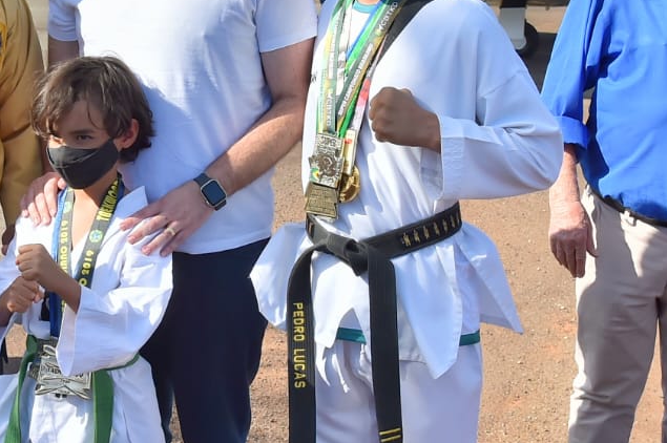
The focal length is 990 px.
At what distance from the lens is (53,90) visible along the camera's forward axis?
2645mm

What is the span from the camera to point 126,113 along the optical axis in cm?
269

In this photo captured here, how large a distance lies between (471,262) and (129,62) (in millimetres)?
1140

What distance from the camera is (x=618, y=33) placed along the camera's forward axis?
3.34m

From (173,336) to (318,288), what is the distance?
598 mm

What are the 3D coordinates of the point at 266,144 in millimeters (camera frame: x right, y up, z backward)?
(-197, 225, -2874)

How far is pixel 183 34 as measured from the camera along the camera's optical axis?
282 cm

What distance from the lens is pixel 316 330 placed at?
8.54ft

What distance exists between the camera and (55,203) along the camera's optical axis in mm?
2759

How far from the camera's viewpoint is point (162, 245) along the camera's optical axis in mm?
2679

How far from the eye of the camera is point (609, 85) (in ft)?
11.1

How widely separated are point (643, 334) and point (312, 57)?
153 cm

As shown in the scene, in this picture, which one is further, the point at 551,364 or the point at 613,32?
the point at 551,364

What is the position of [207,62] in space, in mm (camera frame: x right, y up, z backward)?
(-367, 463, -2845)

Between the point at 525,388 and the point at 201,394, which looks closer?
the point at 201,394

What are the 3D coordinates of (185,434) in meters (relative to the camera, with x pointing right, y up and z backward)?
(-0.46, -0.65, -3.07)

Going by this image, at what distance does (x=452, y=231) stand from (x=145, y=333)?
84 centimetres

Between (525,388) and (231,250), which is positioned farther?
(525,388)

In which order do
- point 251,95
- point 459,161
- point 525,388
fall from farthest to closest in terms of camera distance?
1. point 525,388
2. point 251,95
3. point 459,161

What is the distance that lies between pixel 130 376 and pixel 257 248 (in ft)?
1.86

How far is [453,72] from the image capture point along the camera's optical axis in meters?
2.55

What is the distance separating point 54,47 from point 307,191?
1.06 metres

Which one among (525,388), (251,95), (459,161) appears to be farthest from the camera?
(525,388)
